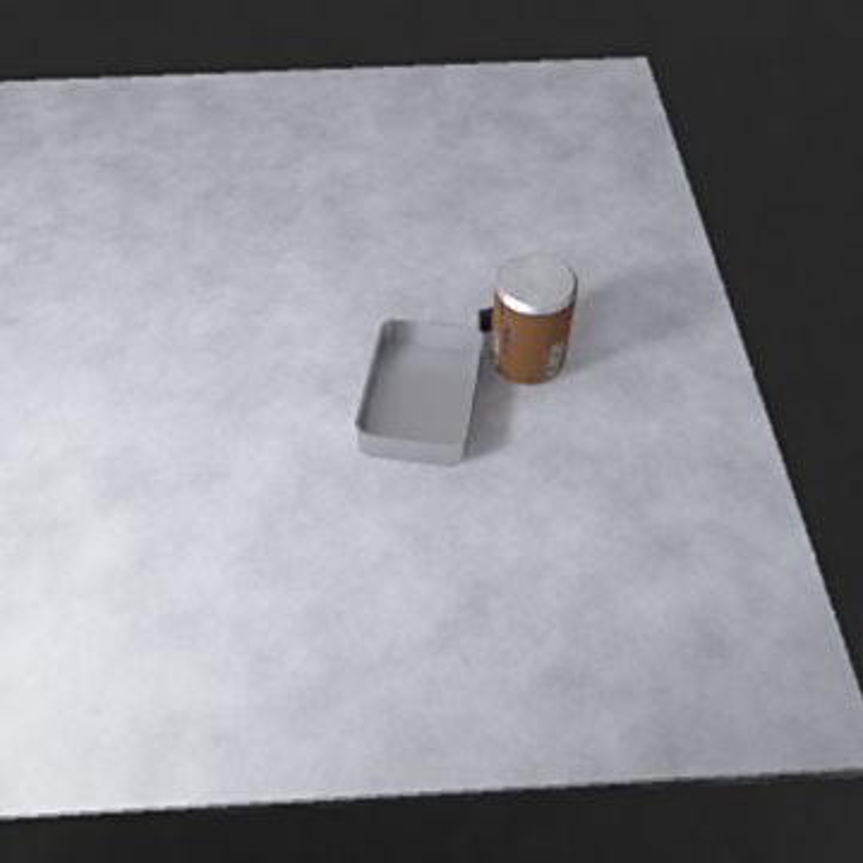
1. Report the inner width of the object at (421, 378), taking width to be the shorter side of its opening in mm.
94
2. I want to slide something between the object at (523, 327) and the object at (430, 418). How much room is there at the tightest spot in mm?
9
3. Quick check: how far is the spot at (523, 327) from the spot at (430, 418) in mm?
125
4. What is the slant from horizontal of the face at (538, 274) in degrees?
0
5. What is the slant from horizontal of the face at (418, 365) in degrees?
0
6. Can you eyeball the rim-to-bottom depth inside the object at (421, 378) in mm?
33
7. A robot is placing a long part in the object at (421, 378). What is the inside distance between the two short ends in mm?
133
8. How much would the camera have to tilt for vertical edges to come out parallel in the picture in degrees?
56
